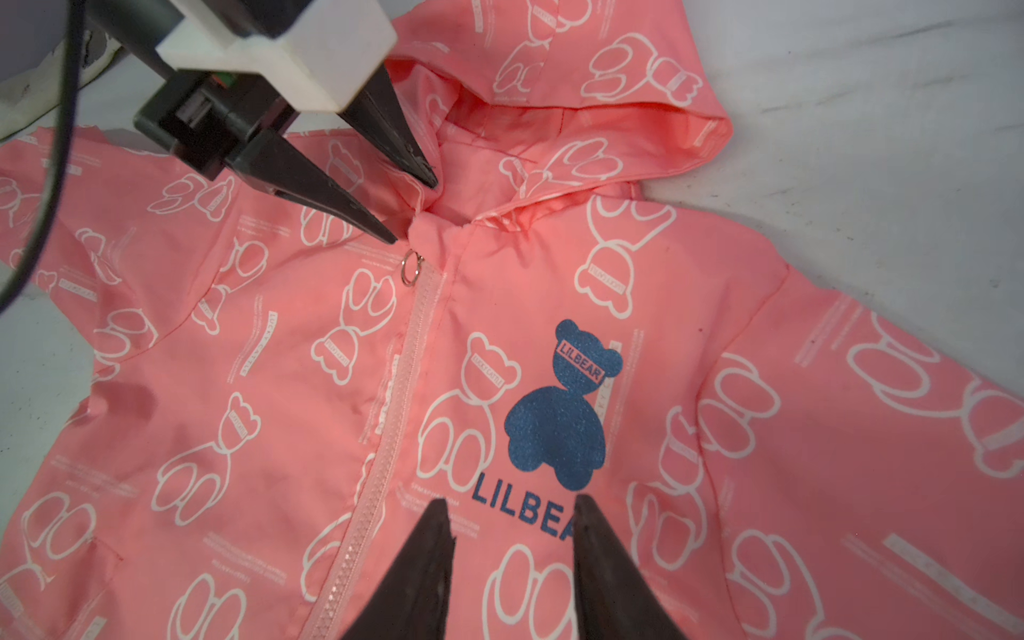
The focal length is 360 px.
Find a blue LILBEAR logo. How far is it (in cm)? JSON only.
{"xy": [560, 409], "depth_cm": 17.3}
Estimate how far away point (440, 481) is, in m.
0.174
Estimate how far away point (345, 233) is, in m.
0.241
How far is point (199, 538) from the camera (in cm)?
19.0
